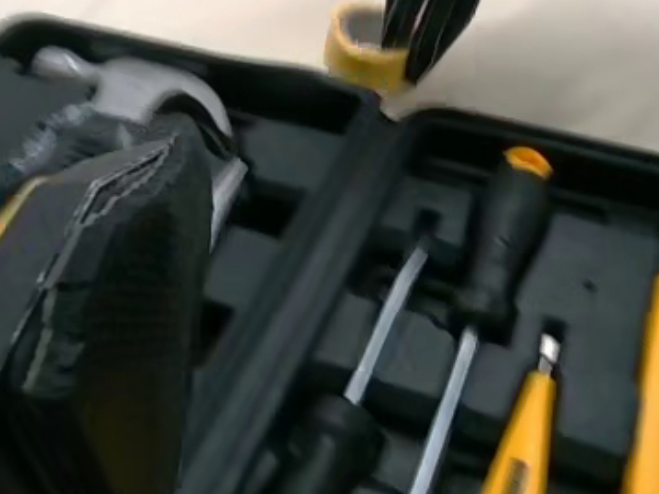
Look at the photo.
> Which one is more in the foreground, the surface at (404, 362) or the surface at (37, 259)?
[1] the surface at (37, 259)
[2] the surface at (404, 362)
1
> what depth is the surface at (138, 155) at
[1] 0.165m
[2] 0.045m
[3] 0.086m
3
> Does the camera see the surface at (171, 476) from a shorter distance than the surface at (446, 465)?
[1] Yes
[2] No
1
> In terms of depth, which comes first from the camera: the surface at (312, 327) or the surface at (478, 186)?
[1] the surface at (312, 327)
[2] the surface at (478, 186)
1
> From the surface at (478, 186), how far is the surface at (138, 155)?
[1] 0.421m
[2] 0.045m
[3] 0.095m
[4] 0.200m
4
